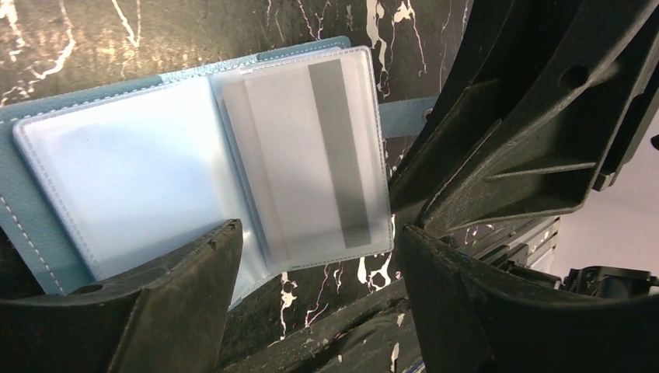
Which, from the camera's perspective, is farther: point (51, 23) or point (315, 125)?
point (315, 125)

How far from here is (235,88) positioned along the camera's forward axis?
13.2 centimetres

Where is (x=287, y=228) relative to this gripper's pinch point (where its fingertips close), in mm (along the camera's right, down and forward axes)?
(-14, 0, 6)

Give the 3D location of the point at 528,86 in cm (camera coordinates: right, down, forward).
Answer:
(9.9, -5.0, 16.0)

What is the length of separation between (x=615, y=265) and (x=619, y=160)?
58.2cm

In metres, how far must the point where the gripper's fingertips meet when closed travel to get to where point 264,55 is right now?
0.082

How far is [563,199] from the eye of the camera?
154 millimetres

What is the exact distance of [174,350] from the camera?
0.081 metres

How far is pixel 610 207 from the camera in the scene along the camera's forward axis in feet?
1.847

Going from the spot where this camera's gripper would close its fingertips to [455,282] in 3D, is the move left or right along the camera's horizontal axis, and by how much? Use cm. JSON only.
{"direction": "right", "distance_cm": 3.5}

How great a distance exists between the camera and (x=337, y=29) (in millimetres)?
179

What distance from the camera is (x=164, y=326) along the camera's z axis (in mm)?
75

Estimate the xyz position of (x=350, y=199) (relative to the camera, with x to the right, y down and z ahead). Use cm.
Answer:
(1.2, 0.4, 15.2)

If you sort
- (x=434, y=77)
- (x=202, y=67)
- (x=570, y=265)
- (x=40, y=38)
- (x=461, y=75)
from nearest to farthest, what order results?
1. (x=40, y=38)
2. (x=202, y=67)
3. (x=461, y=75)
4. (x=434, y=77)
5. (x=570, y=265)

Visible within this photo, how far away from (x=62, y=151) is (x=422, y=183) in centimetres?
14.2

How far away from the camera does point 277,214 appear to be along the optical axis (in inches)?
6.00

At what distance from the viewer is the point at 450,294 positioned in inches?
3.35

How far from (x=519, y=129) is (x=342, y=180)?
7.2 centimetres

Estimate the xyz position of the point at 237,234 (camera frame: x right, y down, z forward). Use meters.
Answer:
(-0.035, 0.018, 0.138)

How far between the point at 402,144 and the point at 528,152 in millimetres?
103

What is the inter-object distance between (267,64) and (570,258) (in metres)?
0.709

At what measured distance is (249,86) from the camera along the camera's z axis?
0.433 feet

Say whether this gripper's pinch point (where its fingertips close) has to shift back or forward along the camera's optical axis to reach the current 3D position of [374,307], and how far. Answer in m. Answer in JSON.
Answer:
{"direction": "forward", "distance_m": 0.106}

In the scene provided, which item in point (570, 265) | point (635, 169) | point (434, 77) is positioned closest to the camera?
point (434, 77)

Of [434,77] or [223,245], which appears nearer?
[223,245]

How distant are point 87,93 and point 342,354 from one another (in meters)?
0.211

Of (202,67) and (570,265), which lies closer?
(202,67)
